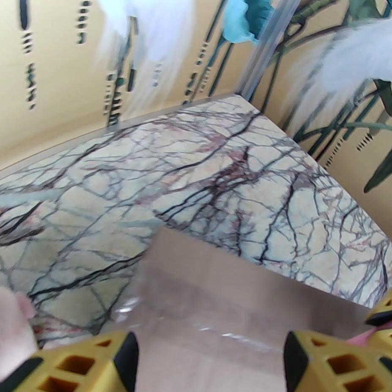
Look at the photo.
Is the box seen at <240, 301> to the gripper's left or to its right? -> right
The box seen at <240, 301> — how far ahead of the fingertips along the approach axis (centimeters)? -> 8.5 centimeters
